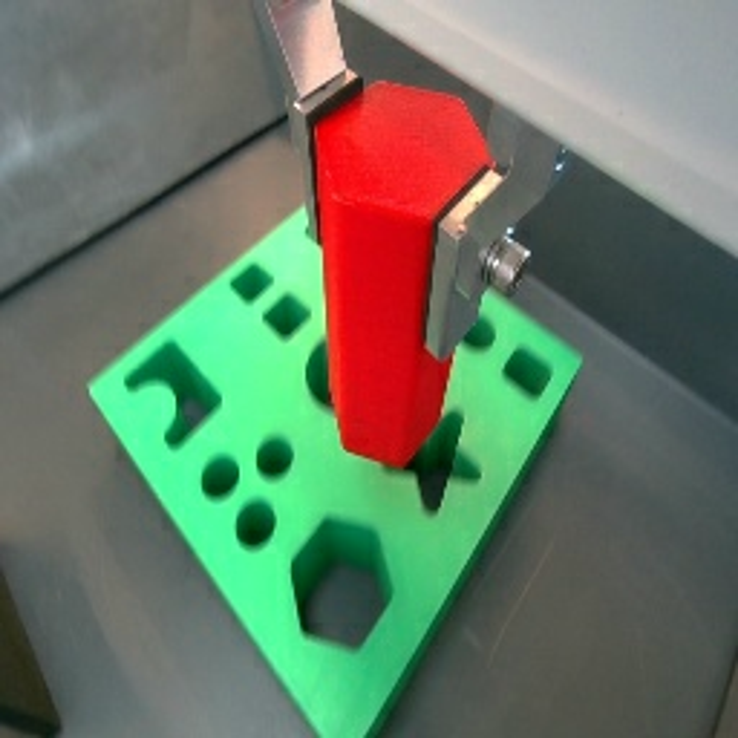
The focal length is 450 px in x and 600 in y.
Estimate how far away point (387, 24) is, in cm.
9.6
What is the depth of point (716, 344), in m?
0.32
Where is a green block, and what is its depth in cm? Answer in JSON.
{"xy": [223, 407], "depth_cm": 28.0}
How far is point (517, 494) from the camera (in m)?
0.30
